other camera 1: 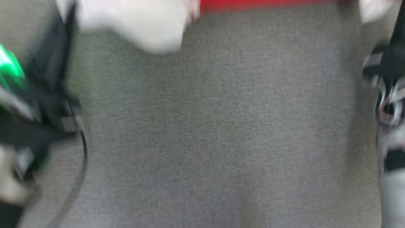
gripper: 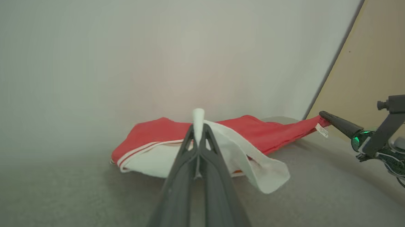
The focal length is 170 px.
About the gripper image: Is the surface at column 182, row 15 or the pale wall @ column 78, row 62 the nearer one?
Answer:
The pale wall @ column 78, row 62
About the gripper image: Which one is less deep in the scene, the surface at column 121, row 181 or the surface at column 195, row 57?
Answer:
The surface at column 121, row 181
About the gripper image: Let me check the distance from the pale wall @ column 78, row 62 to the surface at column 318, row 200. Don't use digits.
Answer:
Forty-one centimetres
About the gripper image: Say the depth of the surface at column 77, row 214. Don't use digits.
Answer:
Twelve centimetres
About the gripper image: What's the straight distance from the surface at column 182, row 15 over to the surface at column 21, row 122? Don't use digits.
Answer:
Thirty-six centimetres
